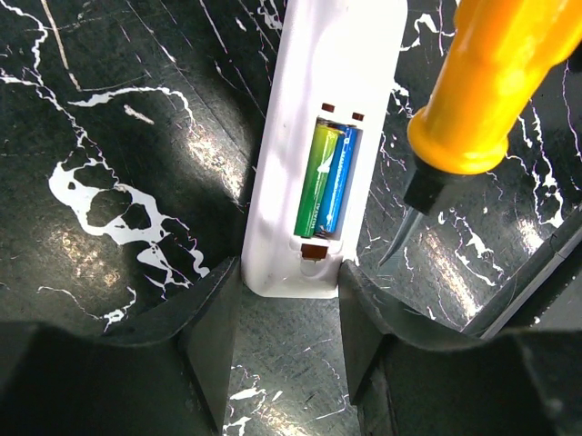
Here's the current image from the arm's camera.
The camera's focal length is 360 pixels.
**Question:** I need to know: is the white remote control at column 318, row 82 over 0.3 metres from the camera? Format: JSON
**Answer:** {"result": false}

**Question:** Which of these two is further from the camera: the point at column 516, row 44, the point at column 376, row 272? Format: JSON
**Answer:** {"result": "point at column 376, row 272"}

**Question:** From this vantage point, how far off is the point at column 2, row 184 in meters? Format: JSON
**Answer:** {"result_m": 0.12}

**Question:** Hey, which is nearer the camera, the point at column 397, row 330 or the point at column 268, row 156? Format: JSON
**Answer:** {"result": "point at column 397, row 330"}

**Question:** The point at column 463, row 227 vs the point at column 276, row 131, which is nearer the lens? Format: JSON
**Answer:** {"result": "point at column 276, row 131"}

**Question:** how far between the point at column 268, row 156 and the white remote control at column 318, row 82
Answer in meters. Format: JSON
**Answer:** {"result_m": 0.03}

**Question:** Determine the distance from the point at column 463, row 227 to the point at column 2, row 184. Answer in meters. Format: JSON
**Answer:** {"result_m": 0.21}

